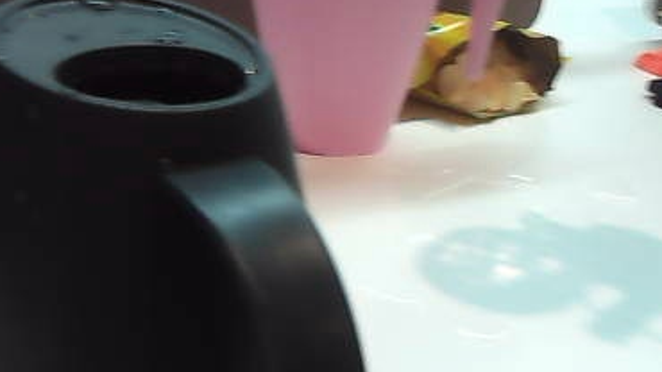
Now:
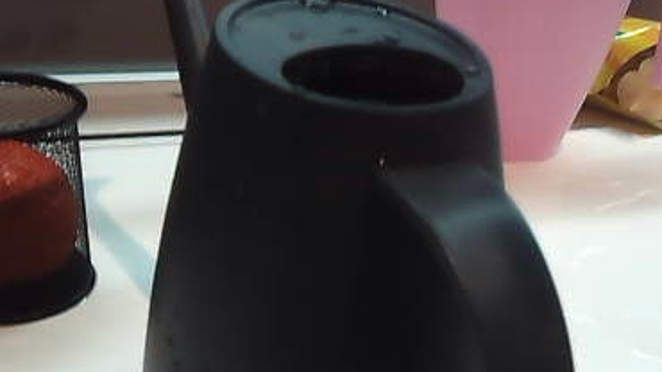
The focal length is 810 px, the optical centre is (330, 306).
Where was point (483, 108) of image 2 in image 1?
[265, 104]
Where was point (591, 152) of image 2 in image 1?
[419, 143]
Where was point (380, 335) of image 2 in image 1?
[181, 335]
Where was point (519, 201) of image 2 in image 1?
[350, 193]
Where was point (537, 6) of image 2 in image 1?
[351, 3]
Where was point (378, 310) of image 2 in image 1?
[176, 310]
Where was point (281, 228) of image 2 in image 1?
[68, 234]
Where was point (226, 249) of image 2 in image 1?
[14, 260]
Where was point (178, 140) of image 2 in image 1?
out of view
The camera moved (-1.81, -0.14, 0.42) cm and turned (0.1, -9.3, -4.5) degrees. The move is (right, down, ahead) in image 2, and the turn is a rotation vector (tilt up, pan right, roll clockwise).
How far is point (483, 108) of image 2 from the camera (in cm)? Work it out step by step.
In image 1: (265, 104)
Lens distortion: small
Corrected for the turn = (265, 104) rotated by (-0.1, 9.3, 4.5) degrees = (413, 106)
Parallax in x = 413 − 483 = -70 px
Pixels from centre = 413 − 330 = 83 px
Depth = (focal length × move right − pixels from centre × move ahead) ÷ parallax = (810 × (-1.81) − 83 × 0.42) ÷ (-70) = (-1466.1 − 34.86) ÷ (-70) = -1500.96 ÷ (-70) = 21.4 cm
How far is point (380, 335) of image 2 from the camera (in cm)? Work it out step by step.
In image 1: (181, 335)
Lens distortion: small
Corrected for the turn = (181, 335) rotated by (-0.1, 9.3, 4.5) degrees = (312, 329)
Parallax in x = 312 − 380 = -68 px
Pixels from centre = 312 − 330 = -18 px
Depth = (focal length × move right − pixels from centre × move ahead) ÷ parallax = (810 × (-1.81) − (-18) × 0.42) ÷ (-68) = (-1466.1 − (-7.56)) ÷ (-68) = -1458.54 ÷ (-68) = 21.4 cm
